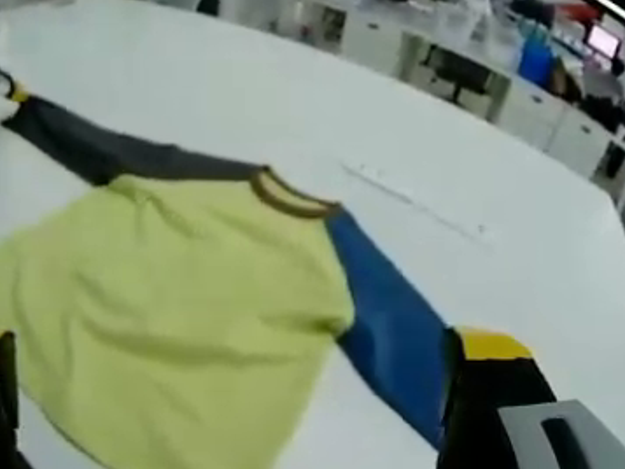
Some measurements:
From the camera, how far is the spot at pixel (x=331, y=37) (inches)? ~127.2 inches
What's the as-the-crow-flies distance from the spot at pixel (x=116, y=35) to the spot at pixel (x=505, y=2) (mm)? ~7238 millimetres
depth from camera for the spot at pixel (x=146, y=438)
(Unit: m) ~0.239 metres
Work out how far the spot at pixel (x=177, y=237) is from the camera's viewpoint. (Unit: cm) ~39.9 centimetres
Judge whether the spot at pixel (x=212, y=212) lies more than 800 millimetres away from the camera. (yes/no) no
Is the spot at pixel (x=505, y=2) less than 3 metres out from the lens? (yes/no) no
